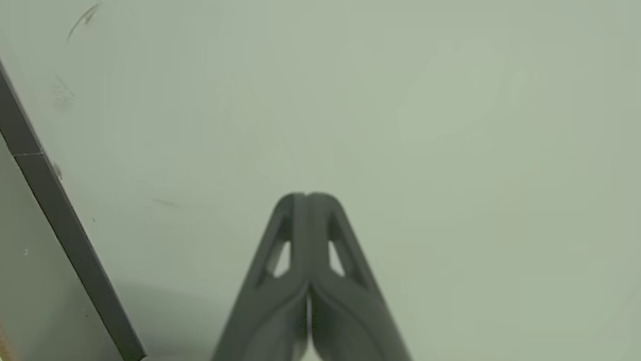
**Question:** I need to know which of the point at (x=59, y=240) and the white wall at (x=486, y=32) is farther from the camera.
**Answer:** the point at (x=59, y=240)

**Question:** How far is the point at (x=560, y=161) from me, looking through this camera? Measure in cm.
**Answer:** 58.6 cm

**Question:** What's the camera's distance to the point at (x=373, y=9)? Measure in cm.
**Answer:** 51.5 cm

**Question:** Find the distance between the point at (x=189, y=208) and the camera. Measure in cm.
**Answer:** 69.3 cm

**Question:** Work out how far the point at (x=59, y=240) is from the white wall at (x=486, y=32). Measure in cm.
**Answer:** 63.6 cm

